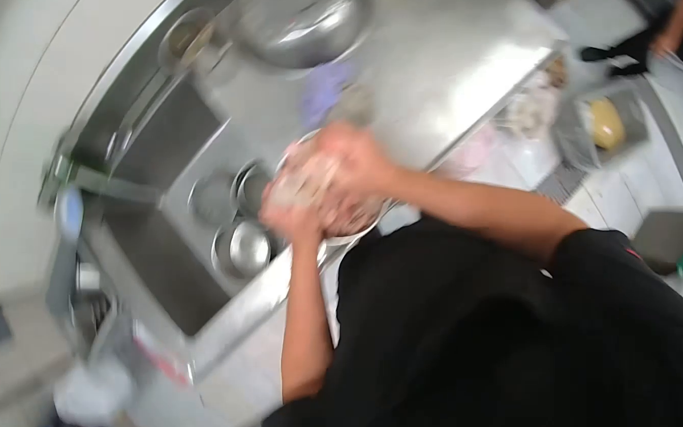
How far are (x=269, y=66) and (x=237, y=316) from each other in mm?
594

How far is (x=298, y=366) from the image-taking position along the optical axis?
1.423ft

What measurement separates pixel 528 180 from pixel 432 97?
1113 mm

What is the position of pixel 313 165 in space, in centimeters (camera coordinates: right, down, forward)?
(-3.6, -6.1, 39.5)

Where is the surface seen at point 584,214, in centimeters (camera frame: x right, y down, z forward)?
(142.2, 1.7, 143.0)

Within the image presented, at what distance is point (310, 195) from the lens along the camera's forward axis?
0.412 m

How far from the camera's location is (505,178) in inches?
57.13

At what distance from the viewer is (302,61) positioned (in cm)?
61.6

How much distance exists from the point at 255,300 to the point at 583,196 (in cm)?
174.4

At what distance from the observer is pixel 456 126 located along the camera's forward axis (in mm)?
684

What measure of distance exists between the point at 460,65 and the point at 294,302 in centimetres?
68.0

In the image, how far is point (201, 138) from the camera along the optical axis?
3.478 ft

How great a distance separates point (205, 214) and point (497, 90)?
993 millimetres

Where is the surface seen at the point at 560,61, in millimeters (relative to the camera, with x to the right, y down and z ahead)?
(1127, -803, 1194)

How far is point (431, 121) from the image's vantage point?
0.657 m

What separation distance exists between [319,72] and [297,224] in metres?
0.356

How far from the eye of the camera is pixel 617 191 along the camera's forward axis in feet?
4.325

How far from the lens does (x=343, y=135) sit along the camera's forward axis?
1.310 feet
